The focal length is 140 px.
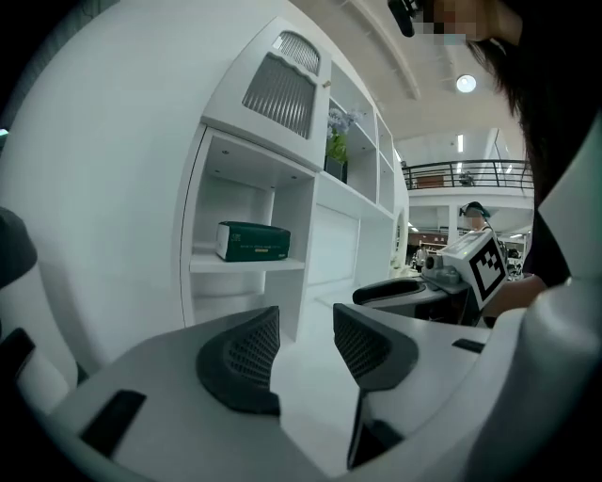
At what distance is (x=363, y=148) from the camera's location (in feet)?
2.08

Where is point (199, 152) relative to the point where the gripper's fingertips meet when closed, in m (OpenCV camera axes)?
(-0.185, -0.205, 0.082)

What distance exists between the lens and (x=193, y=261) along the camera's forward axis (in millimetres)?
219

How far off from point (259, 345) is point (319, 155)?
40.0cm

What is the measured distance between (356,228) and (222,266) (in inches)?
36.16

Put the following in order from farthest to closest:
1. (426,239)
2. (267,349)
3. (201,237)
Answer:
(426,239), (201,237), (267,349)

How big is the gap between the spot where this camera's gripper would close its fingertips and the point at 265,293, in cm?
46.1

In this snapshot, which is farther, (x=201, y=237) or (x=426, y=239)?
(x=426, y=239)

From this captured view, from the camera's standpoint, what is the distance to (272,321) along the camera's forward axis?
86 millimetres

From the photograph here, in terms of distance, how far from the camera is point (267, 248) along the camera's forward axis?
0.31m

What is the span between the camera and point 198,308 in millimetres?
396

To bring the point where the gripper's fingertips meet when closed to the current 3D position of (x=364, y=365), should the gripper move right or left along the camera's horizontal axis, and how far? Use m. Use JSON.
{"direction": "right", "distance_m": 0.025}

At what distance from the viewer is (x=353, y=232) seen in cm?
95.6

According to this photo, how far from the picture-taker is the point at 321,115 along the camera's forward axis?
1.109 ft

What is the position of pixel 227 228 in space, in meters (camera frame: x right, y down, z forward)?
(-0.145, -0.021, 0.256)

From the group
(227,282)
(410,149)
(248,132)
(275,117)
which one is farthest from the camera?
(410,149)

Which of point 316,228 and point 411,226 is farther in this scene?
point 411,226

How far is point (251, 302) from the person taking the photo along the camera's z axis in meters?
0.51

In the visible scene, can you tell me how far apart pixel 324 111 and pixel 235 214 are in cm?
44.7

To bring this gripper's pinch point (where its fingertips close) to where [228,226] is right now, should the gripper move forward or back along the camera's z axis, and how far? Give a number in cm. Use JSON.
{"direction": "forward", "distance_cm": 14.4}

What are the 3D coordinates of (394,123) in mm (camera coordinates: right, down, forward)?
(2800, -3514, 3148)

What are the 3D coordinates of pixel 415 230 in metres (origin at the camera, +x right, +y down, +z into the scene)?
(4.663, -0.377, 4.969)

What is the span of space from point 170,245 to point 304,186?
343 millimetres

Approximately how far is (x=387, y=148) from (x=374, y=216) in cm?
54.0

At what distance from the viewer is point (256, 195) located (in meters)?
0.51

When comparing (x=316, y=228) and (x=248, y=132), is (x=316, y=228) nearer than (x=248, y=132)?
No

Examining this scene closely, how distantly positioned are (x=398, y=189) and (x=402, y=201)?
251mm
